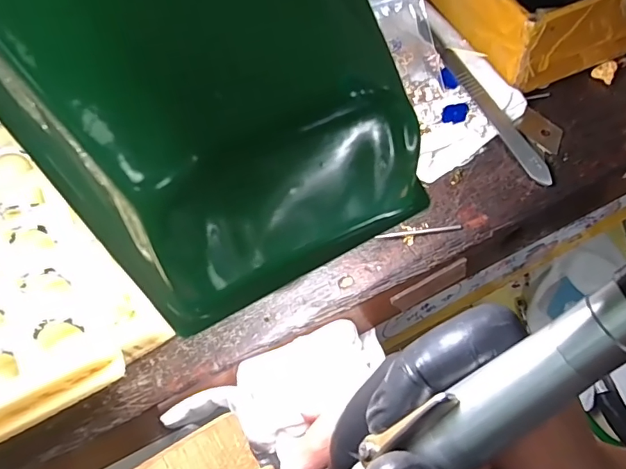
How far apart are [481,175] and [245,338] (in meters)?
0.148

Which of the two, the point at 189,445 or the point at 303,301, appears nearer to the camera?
the point at 189,445

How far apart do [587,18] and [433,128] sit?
96mm

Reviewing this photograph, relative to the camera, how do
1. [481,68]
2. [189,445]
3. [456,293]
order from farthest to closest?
[456,293]
[481,68]
[189,445]

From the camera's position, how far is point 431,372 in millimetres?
127

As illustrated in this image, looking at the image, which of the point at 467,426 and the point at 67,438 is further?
the point at 67,438

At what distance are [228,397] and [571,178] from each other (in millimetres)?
202

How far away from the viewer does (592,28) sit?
235 millimetres

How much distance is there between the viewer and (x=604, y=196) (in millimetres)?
253

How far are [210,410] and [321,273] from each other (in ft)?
0.266

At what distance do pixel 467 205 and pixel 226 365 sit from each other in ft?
0.466

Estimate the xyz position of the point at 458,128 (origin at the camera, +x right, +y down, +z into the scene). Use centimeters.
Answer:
(8.3, -6.0, 25.6)

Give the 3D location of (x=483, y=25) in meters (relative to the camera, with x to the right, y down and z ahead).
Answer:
(0.101, -0.122, 0.264)

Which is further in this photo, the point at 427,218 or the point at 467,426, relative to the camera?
the point at 427,218

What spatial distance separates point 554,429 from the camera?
123 mm

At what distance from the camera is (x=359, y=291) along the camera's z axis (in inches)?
8.89

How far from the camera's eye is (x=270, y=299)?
233mm

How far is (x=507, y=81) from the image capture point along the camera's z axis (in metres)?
0.257

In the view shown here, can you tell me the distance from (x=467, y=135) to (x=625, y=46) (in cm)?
11.2

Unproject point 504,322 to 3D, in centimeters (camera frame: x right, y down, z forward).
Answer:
(5.4, 2.5, 12.4)

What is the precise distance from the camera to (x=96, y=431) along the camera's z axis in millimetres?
218

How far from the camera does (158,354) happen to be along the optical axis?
0.230 m

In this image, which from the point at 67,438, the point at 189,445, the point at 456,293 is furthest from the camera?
the point at 456,293
